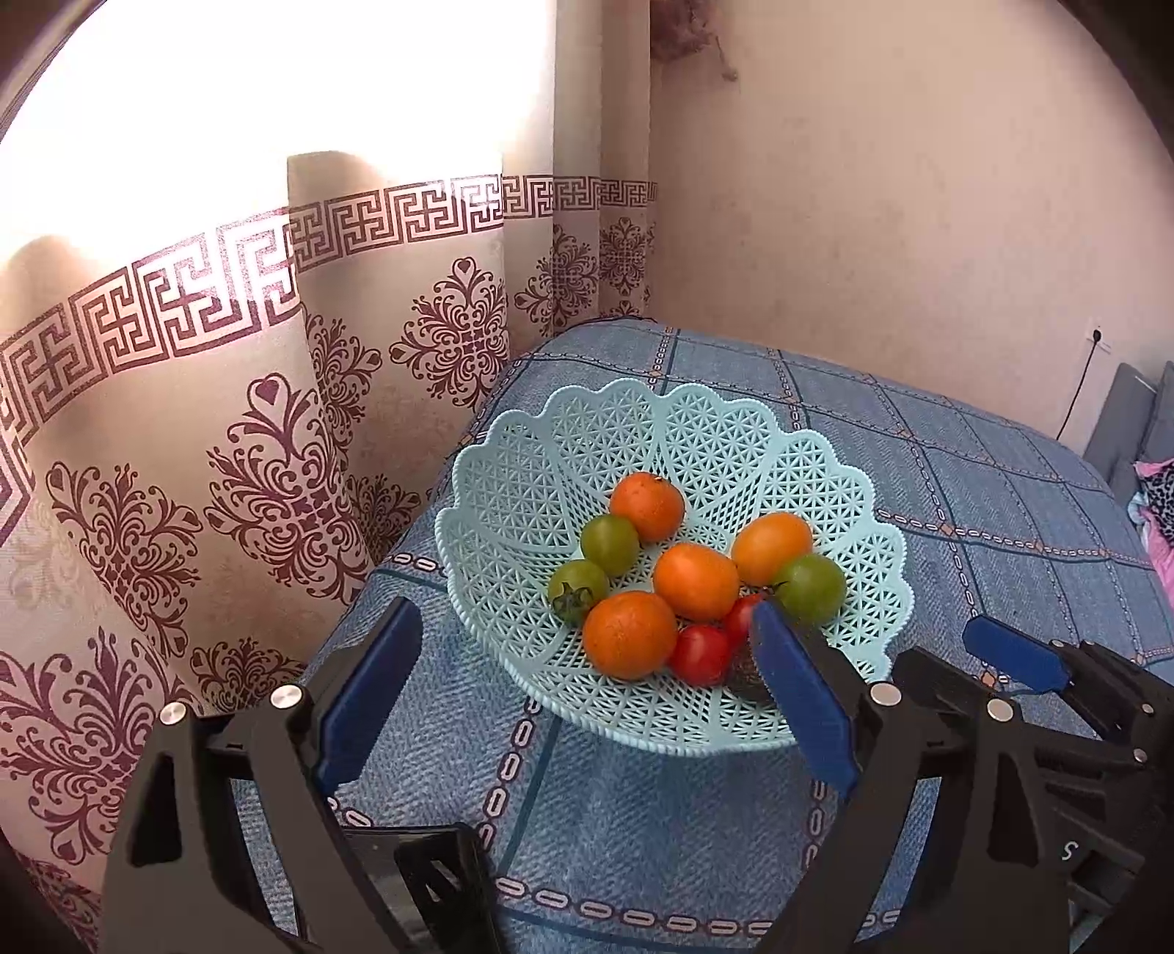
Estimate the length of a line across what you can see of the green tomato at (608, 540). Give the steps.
Real span ≈ 2.9 cm
Edges: (587, 524), (635, 560)
Apparent span = √((635 − 587)² + (560 − 524)²) = 60 px
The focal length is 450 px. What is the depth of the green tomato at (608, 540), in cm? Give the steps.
Depth = focal length × real span / apparent span = 450 × 2.9 / 60 = 21.8 cm
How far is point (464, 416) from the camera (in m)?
0.412
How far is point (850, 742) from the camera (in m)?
0.059
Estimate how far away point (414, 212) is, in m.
0.292
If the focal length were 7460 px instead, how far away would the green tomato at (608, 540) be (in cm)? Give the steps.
Depth = focal length × real span / apparent span = 7460 × 2.9 / 60 = 360.6 cm
